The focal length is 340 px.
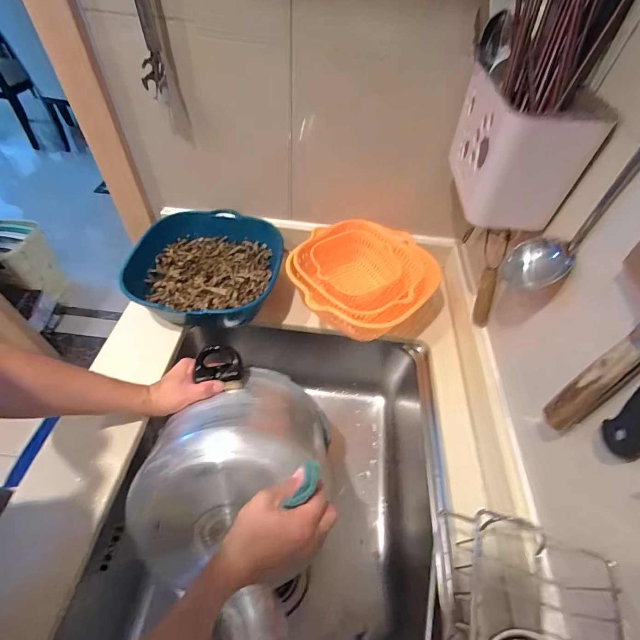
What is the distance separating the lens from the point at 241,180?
71.7cm

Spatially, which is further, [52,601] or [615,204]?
[52,601]

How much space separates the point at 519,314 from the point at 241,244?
47.5cm

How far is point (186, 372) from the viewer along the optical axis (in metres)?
0.46

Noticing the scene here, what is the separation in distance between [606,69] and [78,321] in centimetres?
185.6

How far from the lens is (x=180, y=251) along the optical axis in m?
0.61

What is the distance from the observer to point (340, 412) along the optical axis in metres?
0.70

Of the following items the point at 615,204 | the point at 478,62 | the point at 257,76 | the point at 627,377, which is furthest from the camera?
the point at 257,76

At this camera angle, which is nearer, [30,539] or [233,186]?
[30,539]

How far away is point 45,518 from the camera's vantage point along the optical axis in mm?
389

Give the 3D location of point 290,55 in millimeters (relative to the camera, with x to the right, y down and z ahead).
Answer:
(-46, -405, 517)

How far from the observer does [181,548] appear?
1.248 ft

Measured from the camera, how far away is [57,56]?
464 millimetres

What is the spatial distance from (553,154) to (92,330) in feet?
5.81

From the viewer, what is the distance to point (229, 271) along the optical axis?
0.59 metres

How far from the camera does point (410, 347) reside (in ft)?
1.96

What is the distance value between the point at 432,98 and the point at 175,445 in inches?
26.21

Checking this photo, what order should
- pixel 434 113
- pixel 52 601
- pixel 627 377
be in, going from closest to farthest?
pixel 627 377, pixel 52 601, pixel 434 113

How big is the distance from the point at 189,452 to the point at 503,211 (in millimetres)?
439

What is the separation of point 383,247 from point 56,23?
556 mm

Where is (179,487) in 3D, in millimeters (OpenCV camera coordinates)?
(-149, 178, 358)

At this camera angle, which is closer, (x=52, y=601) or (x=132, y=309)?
(x=52, y=601)

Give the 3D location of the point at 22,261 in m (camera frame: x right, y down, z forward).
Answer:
(-1.218, -0.240, 1.380)
